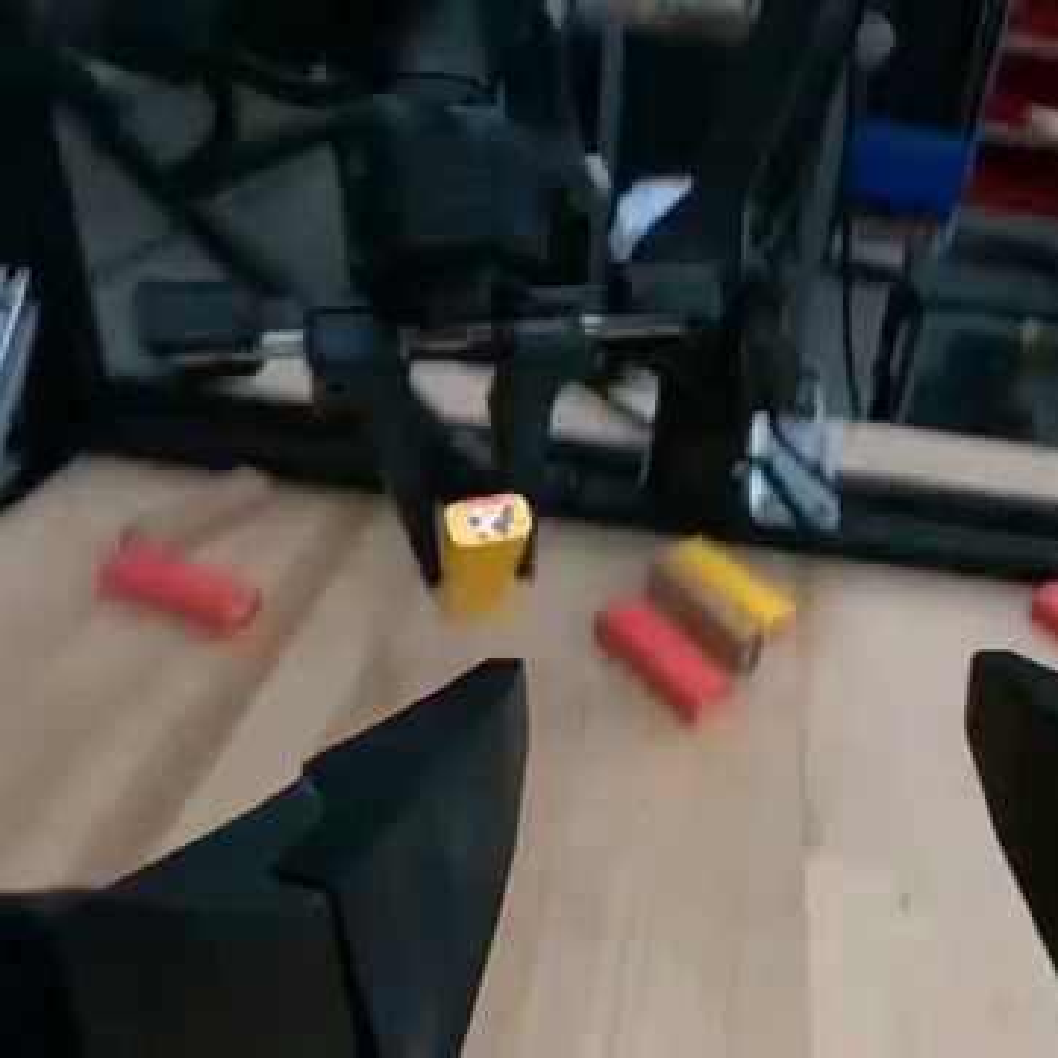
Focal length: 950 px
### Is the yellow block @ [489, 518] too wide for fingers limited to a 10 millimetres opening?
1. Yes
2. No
1

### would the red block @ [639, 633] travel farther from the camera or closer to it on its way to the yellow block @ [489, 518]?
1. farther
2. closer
2

